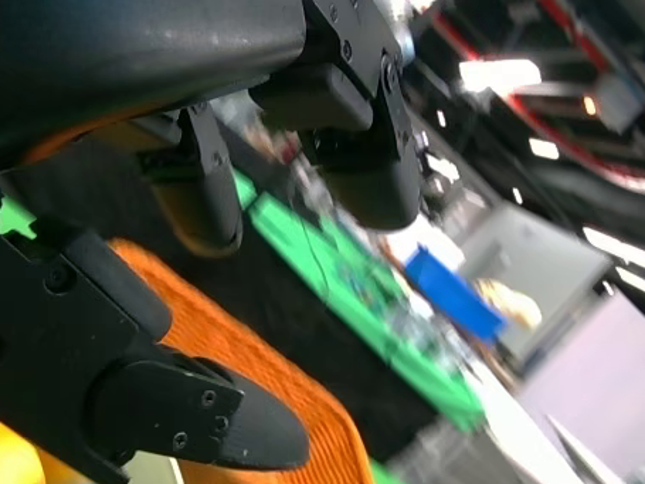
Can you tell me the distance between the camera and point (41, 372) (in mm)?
99

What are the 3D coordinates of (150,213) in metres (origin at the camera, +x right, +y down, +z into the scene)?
(-0.293, -0.049, 0.949)

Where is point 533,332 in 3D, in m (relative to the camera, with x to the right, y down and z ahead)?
(0.518, 0.221, 1.378)

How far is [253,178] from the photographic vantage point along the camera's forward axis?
43.64 inches

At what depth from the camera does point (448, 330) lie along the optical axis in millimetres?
1272

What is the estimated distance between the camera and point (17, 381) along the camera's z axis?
0.10 meters

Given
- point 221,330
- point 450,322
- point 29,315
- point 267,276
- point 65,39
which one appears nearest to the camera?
point 65,39

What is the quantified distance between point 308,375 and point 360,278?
0.25 meters

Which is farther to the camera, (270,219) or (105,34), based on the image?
(270,219)

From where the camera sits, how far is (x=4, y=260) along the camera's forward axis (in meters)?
0.09

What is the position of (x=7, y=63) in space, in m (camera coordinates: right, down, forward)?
(-0.037, -0.021, 0.063)

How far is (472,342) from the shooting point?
4.210ft

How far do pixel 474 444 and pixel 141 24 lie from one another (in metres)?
1.35

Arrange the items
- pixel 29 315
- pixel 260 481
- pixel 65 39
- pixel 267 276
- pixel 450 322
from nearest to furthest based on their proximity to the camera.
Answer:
pixel 65 39
pixel 29 315
pixel 260 481
pixel 267 276
pixel 450 322

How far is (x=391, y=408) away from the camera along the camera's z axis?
43.74 inches

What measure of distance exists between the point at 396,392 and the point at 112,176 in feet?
2.17

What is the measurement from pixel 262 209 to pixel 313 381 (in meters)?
0.34

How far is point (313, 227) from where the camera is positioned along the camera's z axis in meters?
1.27

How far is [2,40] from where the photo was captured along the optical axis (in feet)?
0.21

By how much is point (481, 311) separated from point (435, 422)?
27.1 centimetres

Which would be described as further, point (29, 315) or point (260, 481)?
point (260, 481)

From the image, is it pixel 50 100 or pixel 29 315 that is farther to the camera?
pixel 29 315

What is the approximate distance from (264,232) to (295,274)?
9.5cm
